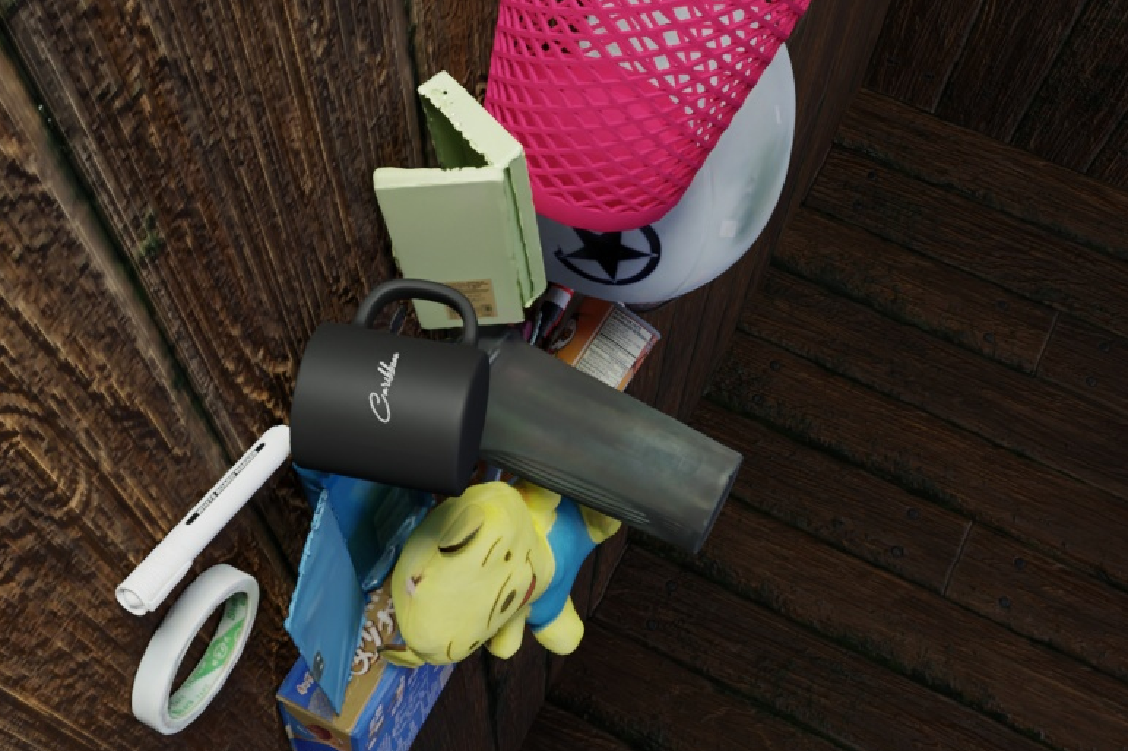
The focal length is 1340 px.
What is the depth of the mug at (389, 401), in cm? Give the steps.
Edges: (396, 278), (396, 486)
Actual size across the line of sight ≈ 11.0 cm
Size in the image = 486 − 278 = 208 px
Depth = focal length × actual size / size in the image = 1340 × 11.0 / 208 = 70.9 cm
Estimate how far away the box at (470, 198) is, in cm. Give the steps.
Edges: (439, 71), (489, 326)
Actual size across the line of sight ≈ 14.6 cm
Size in the image = √((489 − 439)² + (326 − 71)²) = 260 px
Depth = focal length × actual size / size in the image = 1340 × 14.6 / 260 = 75.2 cm
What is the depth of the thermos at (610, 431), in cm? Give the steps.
Edges: (479, 345), (737, 473)
Actual size across the line of sight ≈ 18.9 cm
Size in the image = √((737 − 479)² + (473 − 345)²) = 288 px
Depth = focal length × actual size / size in the image = 1340 × 18.9 / 288 = 87.9 cm
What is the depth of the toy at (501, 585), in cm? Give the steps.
Edges: (413, 530), (619, 530)
Actual size across the line of sight ≈ 14.4 cm
Size in the image = 619 − 413 = 206 px
Depth = focal length × actual size / size in the image = 1340 × 14.4 / 206 = 93.7 cm
